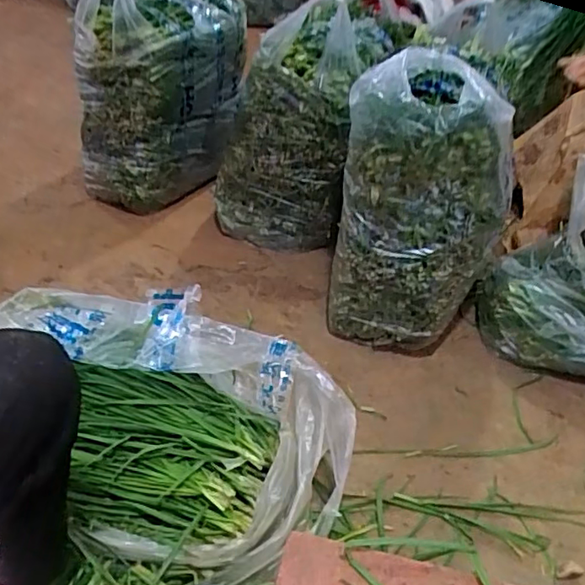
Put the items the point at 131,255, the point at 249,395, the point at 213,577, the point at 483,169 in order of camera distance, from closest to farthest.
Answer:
1. the point at 213,577
2. the point at 249,395
3. the point at 483,169
4. the point at 131,255

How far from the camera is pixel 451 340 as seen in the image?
4.555ft

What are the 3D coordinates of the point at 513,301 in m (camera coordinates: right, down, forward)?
(0.514, 0.021, 1.294)

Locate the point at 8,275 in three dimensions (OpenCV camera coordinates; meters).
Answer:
(-0.739, -0.045, 1.452)

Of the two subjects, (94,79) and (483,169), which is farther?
(94,79)

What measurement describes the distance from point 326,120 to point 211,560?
99.6cm

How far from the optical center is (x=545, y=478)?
107.1cm

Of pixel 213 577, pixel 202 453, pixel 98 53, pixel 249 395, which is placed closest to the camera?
pixel 213 577

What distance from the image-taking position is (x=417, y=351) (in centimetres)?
131.4

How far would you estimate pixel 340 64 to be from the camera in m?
1.379

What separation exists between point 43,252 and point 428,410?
42.85 inches

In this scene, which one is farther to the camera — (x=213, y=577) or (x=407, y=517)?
(x=407, y=517)

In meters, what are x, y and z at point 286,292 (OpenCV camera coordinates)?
(-0.017, 0.001, 1.502)

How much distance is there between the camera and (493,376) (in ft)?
4.189

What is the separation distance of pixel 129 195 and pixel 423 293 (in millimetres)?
964

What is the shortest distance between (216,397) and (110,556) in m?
0.272

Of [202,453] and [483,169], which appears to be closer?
[202,453]

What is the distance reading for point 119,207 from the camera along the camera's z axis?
1762mm

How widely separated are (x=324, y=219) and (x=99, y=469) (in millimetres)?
988

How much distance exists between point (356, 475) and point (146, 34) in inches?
44.16

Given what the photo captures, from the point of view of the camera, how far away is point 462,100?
3.317 ft

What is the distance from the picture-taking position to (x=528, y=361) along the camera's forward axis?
130.1 cm

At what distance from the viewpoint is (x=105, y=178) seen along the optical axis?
5.468ft
